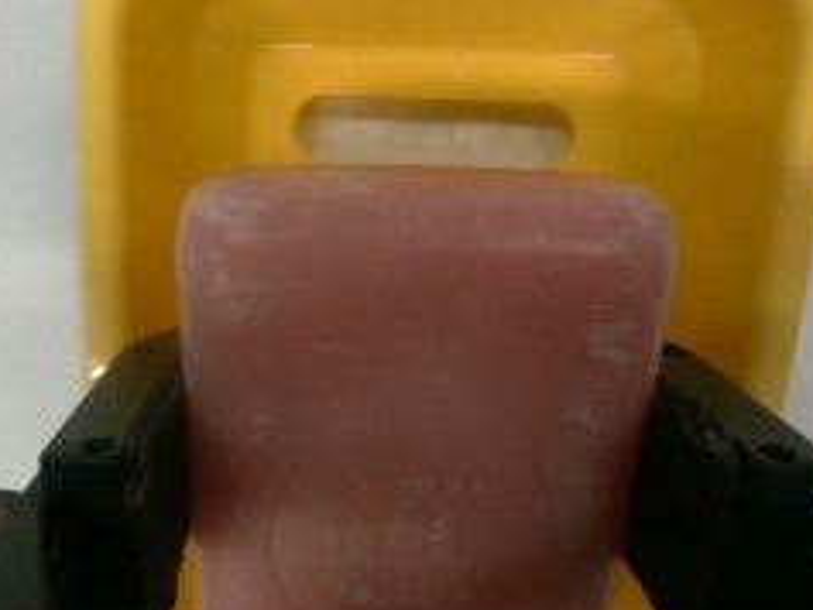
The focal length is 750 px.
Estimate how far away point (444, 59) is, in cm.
11.4
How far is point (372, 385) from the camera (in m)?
0.07
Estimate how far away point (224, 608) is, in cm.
8.2
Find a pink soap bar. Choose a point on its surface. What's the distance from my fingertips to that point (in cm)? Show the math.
Where the fingertips would meet: pixel (383, 409), depth ≈ 11.2 cm
Pink soap bar: pixel (423, 457), depth ≈ 7.3 cm
Forward = object depth - fingertip depth = 7.3 - 11.2 = -3.9 cm
Right of the fingertips ≈ 0.1 cm
Down from the fingertips ≈ 0.2 cm
Distance = √(forward² + right² + down²) = √((-3.9)² + 0.1² + 0.2²) = 3.9 cm
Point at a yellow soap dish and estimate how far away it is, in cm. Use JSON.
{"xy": [770, 118], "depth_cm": 9.2}
